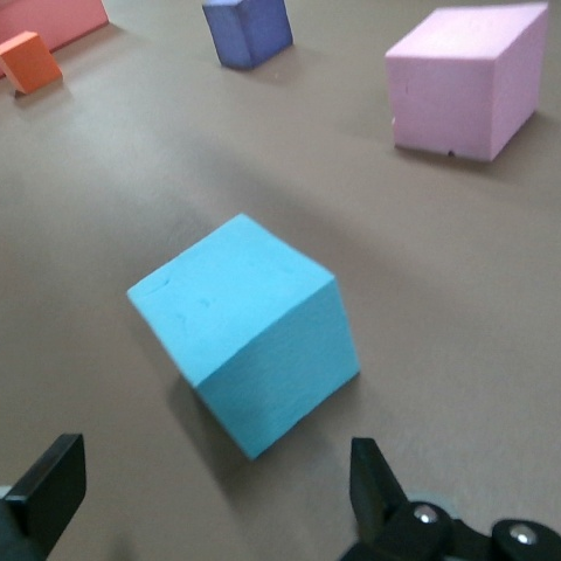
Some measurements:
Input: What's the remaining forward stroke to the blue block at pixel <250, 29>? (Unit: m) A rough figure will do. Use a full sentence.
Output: Depth-wise, along the approach, the blue block at pixel <250, 29> lies in front of the fingers by 0.33 m.
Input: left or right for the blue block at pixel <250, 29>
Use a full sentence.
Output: Aligning the TCP with the blue block at pixel <250, 29> requires a shift to the right.
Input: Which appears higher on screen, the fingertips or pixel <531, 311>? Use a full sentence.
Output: Pixel <531, 311> is higher in the 2D image.
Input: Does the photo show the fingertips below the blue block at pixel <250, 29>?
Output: Yes.
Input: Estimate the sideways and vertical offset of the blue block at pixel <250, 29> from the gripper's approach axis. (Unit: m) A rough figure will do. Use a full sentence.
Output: The in-plane displacement from the gripper axis to the blue block at pixel <250, 29> amounts to 0.01 m right and 0.28 m up.
